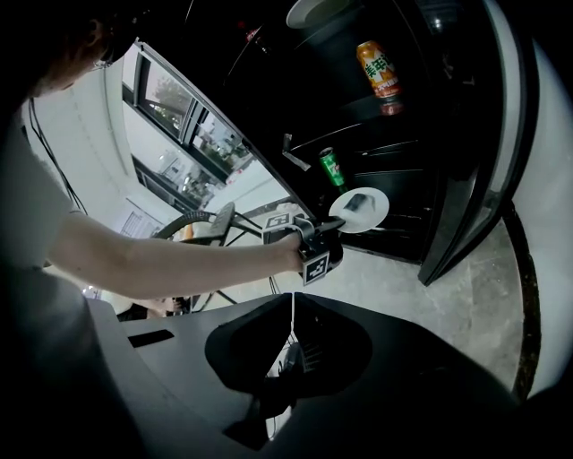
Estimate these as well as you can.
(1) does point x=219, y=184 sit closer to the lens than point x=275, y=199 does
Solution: no
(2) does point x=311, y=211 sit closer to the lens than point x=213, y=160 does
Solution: yes
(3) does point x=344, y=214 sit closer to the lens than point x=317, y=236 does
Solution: no
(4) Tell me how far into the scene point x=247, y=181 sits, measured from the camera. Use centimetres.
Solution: 92.1 centimeters or so.
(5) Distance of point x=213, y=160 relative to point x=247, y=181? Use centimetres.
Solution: Straight line: 76.3 centimeters.
